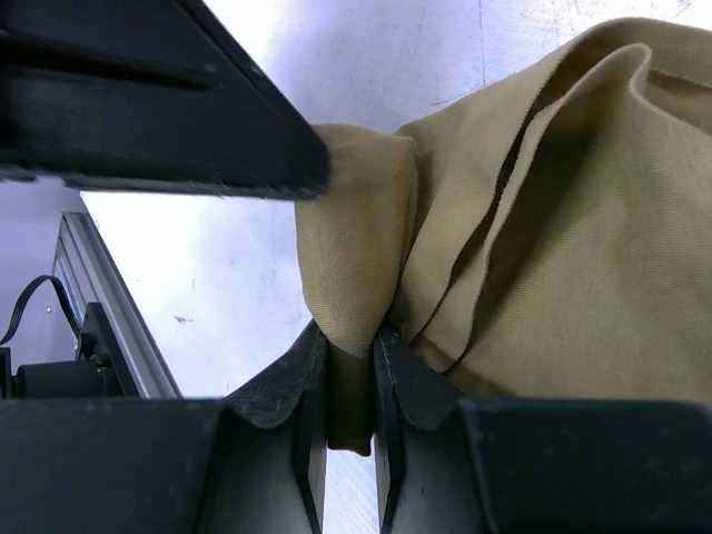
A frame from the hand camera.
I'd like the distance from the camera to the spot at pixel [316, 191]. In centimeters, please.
11.4 cm or so.
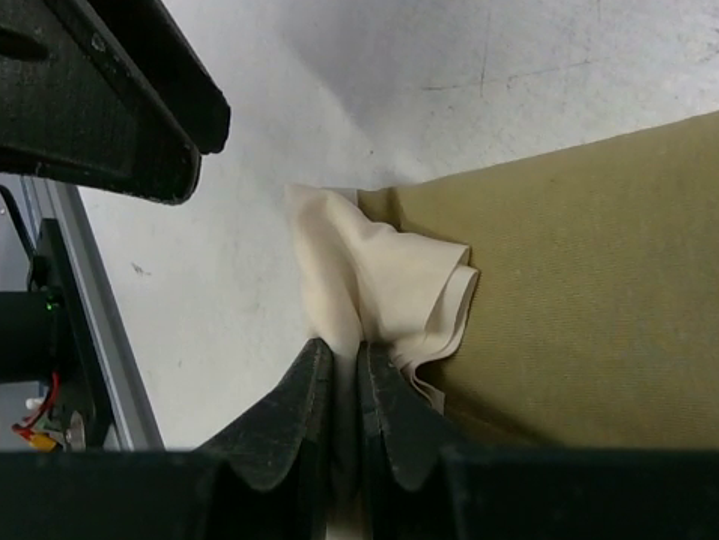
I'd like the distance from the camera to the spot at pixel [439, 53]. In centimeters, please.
14.9 cm or so.
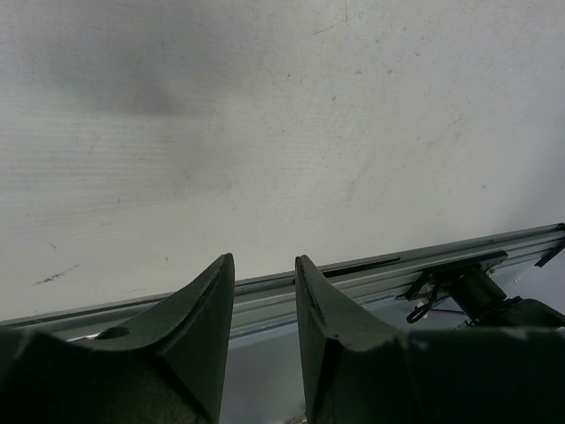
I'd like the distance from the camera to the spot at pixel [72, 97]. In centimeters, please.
16.0 cm or so.
